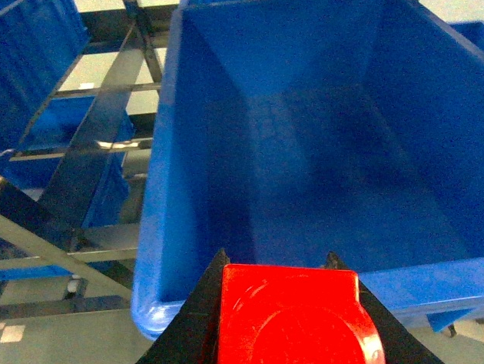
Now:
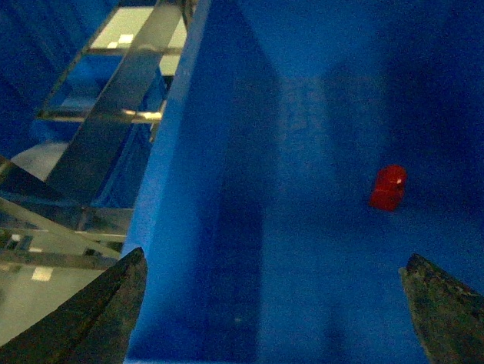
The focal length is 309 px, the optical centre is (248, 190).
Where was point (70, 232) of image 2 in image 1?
[62, 254]
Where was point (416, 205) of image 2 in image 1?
[379, 185]
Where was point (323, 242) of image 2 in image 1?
[306, 225]
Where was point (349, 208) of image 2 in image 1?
[324, 194]
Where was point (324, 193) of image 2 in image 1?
[300, 186]
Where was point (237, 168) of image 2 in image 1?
[219, 175]
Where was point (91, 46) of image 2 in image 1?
[60, 89]
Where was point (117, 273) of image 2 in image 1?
on the gripper
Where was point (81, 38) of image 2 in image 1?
[50, 82]
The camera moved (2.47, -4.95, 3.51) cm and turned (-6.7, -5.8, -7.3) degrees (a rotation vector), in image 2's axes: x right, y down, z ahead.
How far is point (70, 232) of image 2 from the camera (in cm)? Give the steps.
In image 1: (62, 254)
Lens distortion: small
Corrected for the turn = (62, 254) rotated by (6.7, 5.8, 7.3) degrees = (100, 194)
Shift in y = 194 - 232 = -38 px
Pixels from centre = 194 - 190 = 4 px
Depth = (focal length * move down - pixels from centre * move ahead) / shift = (309 * (-4.95) - 4 * 3.51) / (-38) = (-1529.55 - 14.04) / (-38) = -1543.59 / (-38) = 40.6 cm
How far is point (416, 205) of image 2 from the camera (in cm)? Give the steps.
In image 1: (379, 185)
Lens distortion: small
Corrected for the turn = (379, 185) rotated by (6.7, 5.8, 7.3) degrees = (420, 167)
Shift in y = 167 - 205 = -38 px
Pixels from centre = 167 - 190 = -23 px
Depth = (focal length * move down - pixels from centre * move ahead) / shift = (309 * (-4.95) - (-23) * 3.51) / (-38) = (-1529.55 - (-80.73)) / (-38) = -1448.82 / (-38) = 38.1 cm
